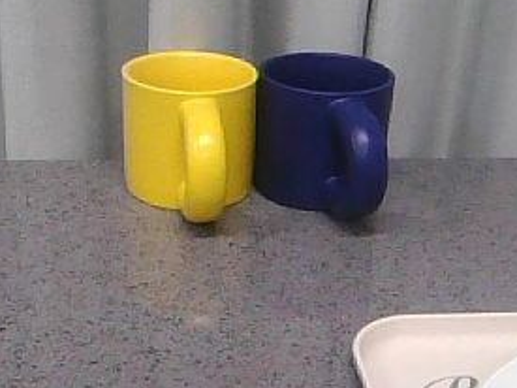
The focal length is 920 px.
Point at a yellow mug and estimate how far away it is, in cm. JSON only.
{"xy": [190, 100], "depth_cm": 55.9}
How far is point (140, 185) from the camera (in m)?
0.610
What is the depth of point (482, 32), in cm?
66.1
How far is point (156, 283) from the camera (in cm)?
51.7
